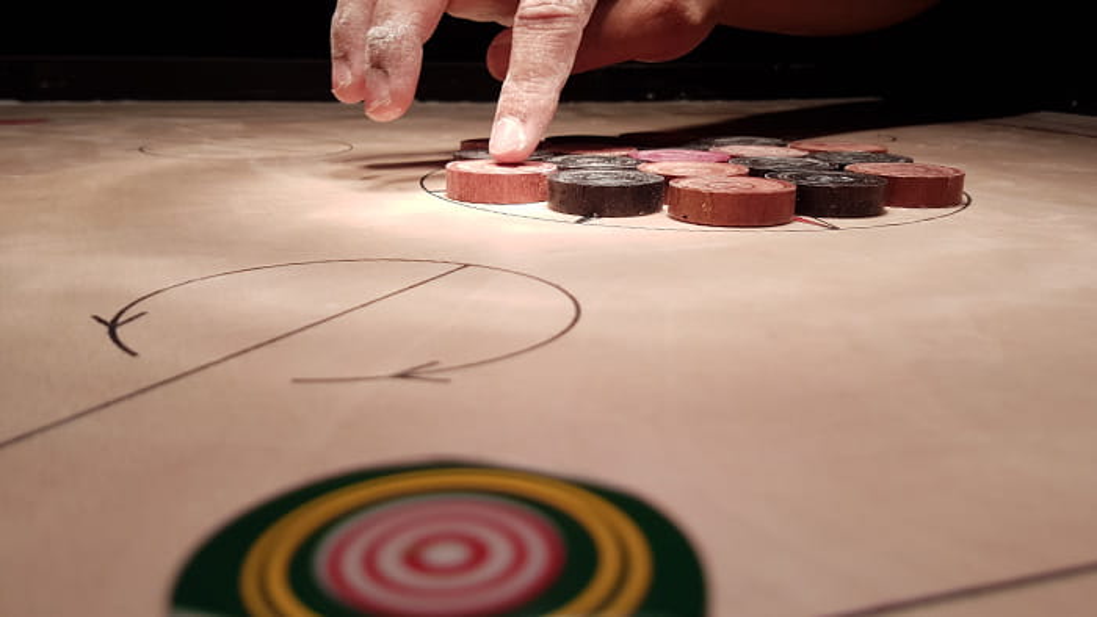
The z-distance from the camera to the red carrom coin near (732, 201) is 383mm.
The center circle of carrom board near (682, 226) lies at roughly 387mm from the camera.
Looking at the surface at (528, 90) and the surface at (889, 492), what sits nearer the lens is the surface at (889, 492).
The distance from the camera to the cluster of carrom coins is 406mm.
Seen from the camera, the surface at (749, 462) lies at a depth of 252mm.
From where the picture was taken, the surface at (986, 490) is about 246mm away.
